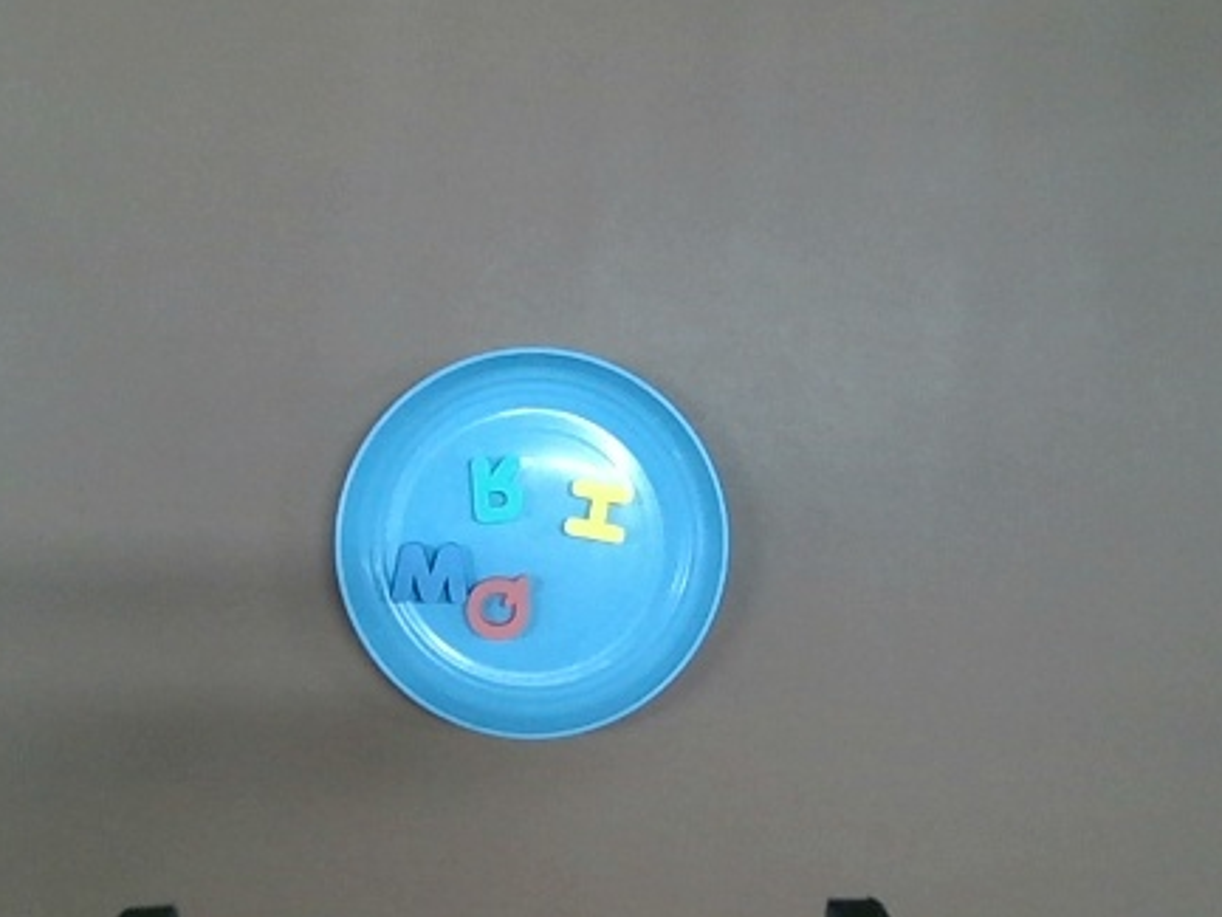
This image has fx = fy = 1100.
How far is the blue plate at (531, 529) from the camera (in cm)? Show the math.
Actual size ≈ 19.7 cm
Opposite edges: (337, 544), (726, 544)
Apparent size = 726 - 337 = 389 px
Depth = focal length × actual size / apparent size = 1100 × 19.7 / 389 = 55.7 cm
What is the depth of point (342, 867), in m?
0.58
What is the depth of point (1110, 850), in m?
0.59
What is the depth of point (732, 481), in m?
0.58
